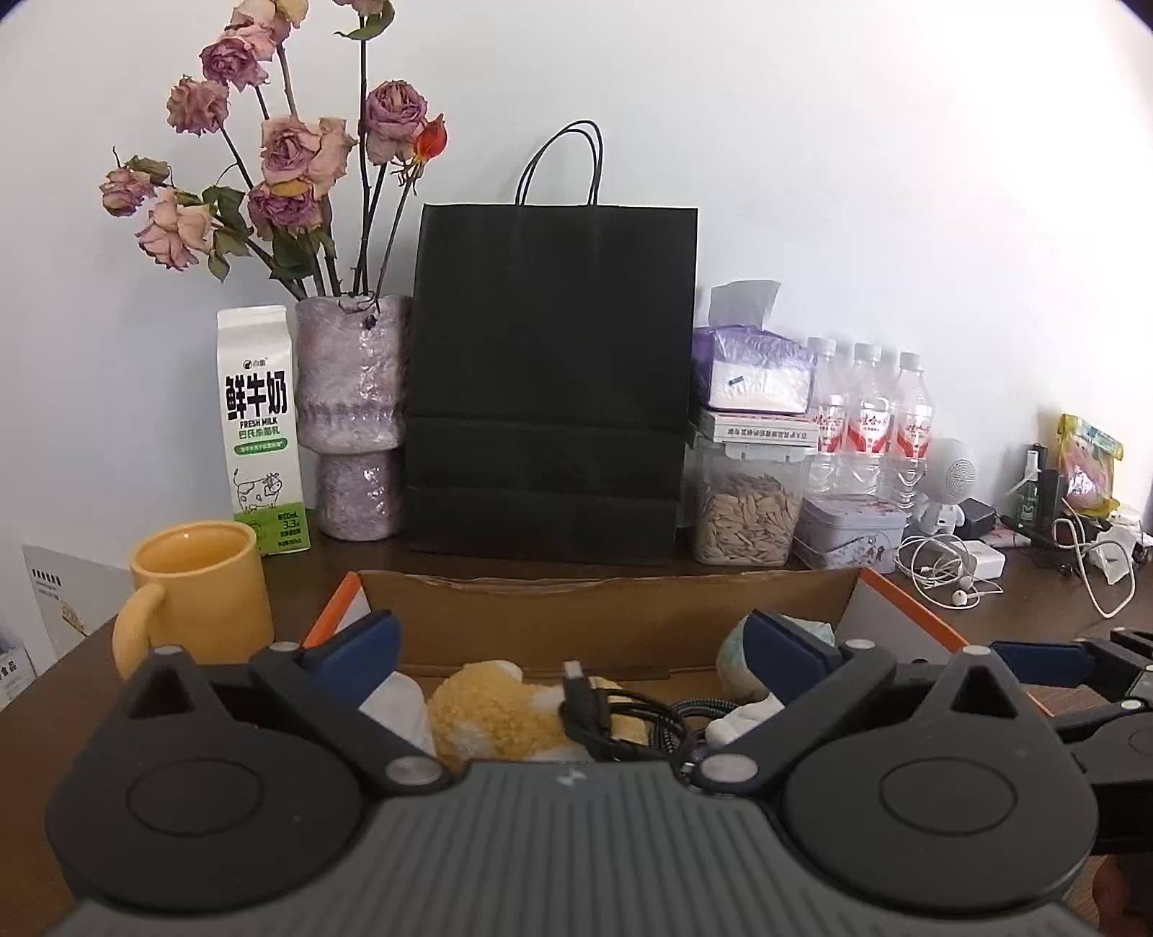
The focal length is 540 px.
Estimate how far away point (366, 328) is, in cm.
44.1
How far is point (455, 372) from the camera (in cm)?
46.5
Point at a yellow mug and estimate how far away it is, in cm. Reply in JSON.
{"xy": [199, 599], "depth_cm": 25.6}
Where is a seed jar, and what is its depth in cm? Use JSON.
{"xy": [746, 505], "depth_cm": 47.5}
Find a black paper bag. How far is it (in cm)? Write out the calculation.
Position in the image: (548, 383)
Edges: (409, 332), (690, 347)
Size in the image = √((690 − 409)² + (347 − 332)²) = 281 px
True size ≈ 24.8 cm
Distance from the camera = focal length × true size ÷ size in the image = 540 × 24.8 ÷ 281 = 47.7 cm
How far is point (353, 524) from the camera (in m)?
0.503
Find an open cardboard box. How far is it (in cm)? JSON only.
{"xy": [613, 613], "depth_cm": 30.9}
